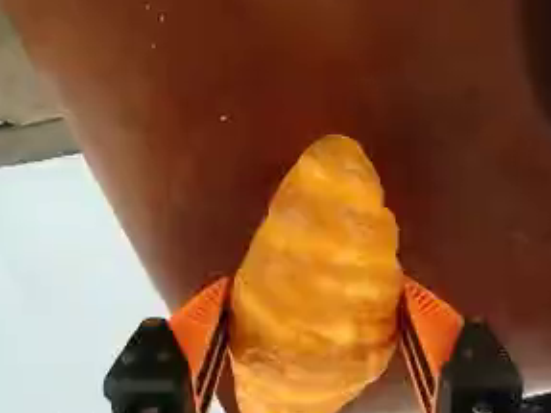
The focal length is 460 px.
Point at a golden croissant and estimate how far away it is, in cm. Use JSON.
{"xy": [319, 279], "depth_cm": 15.9}
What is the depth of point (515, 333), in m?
0.25
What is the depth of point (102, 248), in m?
1.10
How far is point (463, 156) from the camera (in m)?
0.22
